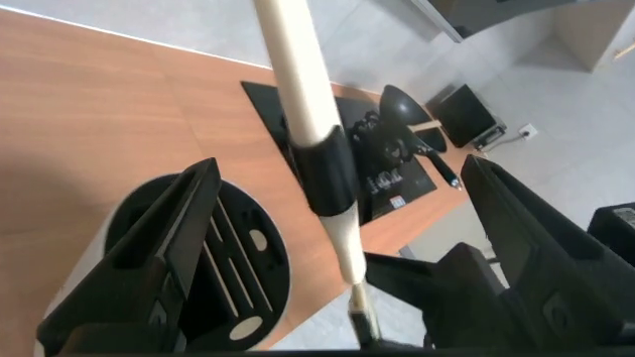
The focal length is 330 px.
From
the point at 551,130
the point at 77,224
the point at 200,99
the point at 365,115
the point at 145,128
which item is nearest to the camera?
the point at 77,224

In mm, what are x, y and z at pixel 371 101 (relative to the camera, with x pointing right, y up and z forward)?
(214, 305, 1291)

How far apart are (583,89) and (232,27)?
1.566 meters

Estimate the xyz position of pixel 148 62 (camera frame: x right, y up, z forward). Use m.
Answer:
(-0.293, 0.202, 0.565)

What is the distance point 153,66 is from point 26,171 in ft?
0.953

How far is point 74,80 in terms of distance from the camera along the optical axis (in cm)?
44.5

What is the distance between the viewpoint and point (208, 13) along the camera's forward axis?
2.136ft

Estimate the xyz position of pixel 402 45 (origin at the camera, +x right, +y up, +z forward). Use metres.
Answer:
(0.306, 0.474, 1.164)

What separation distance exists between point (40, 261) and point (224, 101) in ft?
1.376

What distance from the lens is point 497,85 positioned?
156.1 centimetres

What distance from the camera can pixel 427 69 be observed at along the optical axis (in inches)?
54.57

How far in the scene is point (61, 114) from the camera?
0.408 m

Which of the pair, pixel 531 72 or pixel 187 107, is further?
pixel 531 72

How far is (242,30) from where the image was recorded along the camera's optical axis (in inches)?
28.34

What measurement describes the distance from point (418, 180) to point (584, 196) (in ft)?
2.976

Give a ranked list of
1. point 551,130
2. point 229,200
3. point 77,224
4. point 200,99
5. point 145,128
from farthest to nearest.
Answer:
1. point 551,130
2. point 200,99
3. point 145,128
4. point 77,224
5. point 229,200

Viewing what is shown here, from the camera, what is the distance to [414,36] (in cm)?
115.5

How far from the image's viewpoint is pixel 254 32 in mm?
743

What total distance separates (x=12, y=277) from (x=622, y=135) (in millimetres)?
1944

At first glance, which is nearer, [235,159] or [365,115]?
[235,159]

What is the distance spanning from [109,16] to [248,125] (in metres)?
0.291

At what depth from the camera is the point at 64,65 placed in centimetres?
44.8

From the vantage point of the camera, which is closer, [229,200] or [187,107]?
[229,200]
